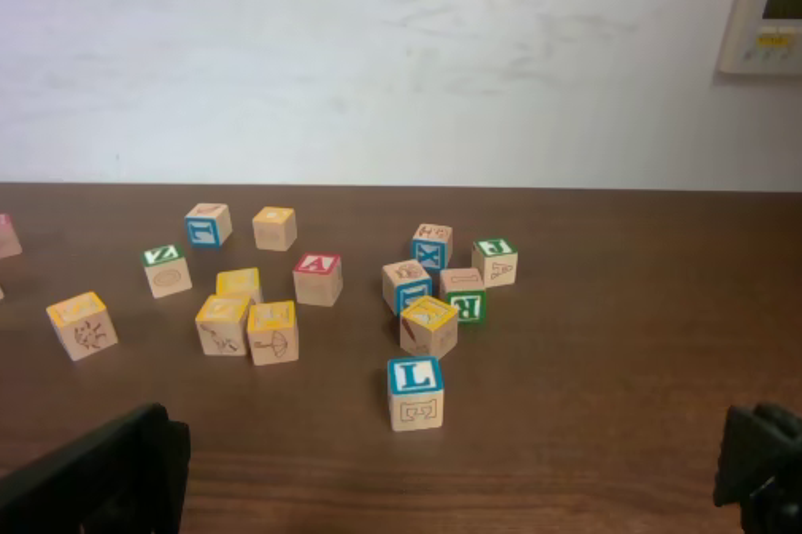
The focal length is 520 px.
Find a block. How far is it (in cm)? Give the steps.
Pixel: (416, 375)
Opposite edges: (413, 357), (419, 427)
Size in the image = sqrt((419 - 413)**2 + (427 - 357)**2) = 70 px
Physical size ~ 4.1 cm
Distance = focal length * physical size / size in the image = 520 * 4.1 / 70 = 30.5 cm
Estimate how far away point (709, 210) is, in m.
0.59
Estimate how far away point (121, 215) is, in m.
0.55
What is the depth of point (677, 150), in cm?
61.5
